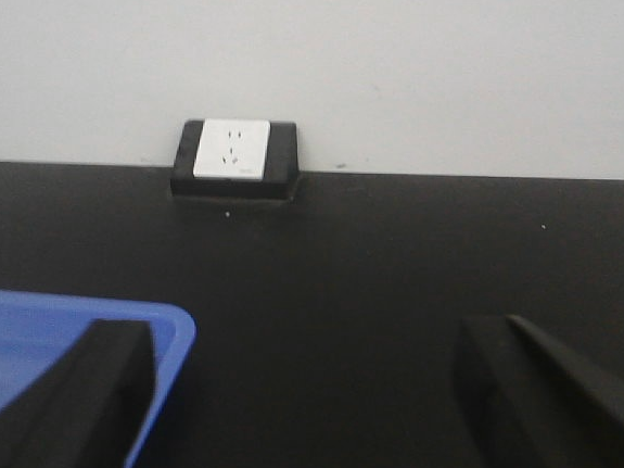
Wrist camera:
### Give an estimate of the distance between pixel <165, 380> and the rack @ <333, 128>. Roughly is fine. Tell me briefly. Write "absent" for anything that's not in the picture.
absent

